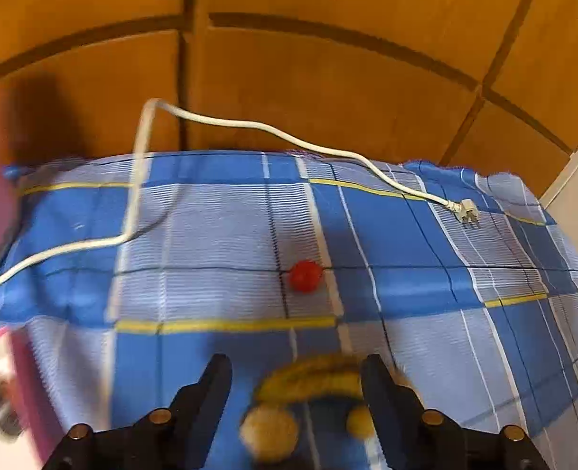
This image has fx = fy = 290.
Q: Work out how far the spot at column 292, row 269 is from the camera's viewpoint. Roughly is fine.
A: 0.22m or so.
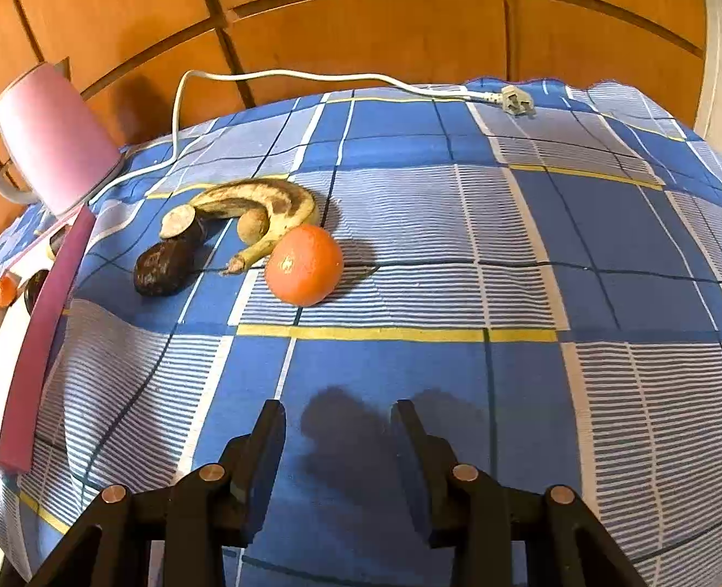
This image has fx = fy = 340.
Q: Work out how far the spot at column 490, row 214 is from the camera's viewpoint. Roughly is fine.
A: 0.20m or so.
